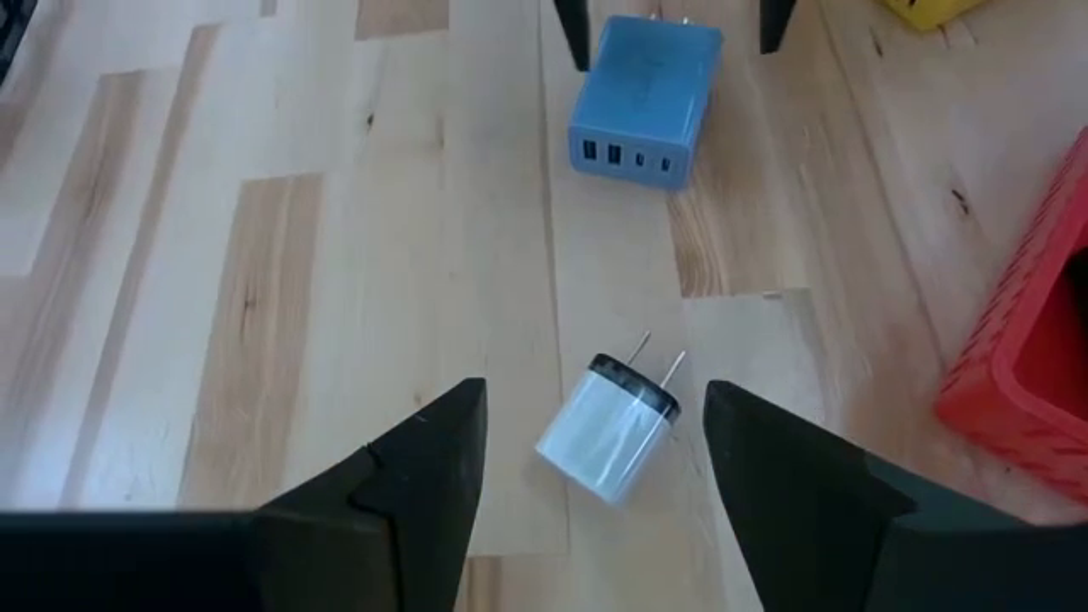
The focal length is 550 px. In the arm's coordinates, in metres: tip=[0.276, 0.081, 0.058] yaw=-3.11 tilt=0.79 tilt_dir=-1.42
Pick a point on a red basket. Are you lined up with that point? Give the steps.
Red basket: at (1014, 391)
Where the gripper would land if it went straight down: (602, 442)
Offset right in the picture ≈ 0.086 m
Offset up in the picture ≈ 0.003 m
Picture right, in the arm's axes = (cos(yaw), sin(yaw)) = (cos(-3.11), sin(-3.11)) = (-1.000, -0.032)
Picture up, in the arm's axes = (-sin(yaw), cos(yaw)) = (0.032, -1.000)
Move = offset right × picture right + offset up × picture up = 0.086 × (-1.000, -0.032) + 0.003 × (0.032, -1.000) = (-0.086, -0.006) m
Goal = tip + move = (0.276, 0.081) + (-0.086, -0.006) = (0.190, 0.075) m
Distance to move = √((-0.086)² + (-0.006)²) = 0.086 m
Lined up (within 0.02 m)? 0.086 ≥ 0.02, so no
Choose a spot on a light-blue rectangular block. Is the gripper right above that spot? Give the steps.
Light-blue rectangular block: at (636, 121)
Where the gripper would land if it went straight down: (602, 442)
Offset right in the picture ≈ 0.015 m
Offset up in the picture ≈ 0.110 m
Picture right, in the arm's axes = (cos(yaw), sin(yaw)) = (cos(-3.11), sin(-3.11)) = (-1.000, -0.032)
Picture up, in the arm's axes = (-sin(yaw), cos(yaw)) = (0.032, -1.000)
Move = offset right × picture right + offset up × picture up = 0.015 × (-1.000, -0.032) + 0.110 × (0.032, -1.000) = (-0.011, -0.110) m
Goal = tip + move = (0.276, 0.081) + (-0.011, -0.110) = (0.265, -0.029) m
Distance to move = √((-0.011)² + (-0.110)²) = 0.111 m
Lined up (within 0.02 m)? 0.111 ≥ 0.02, so no
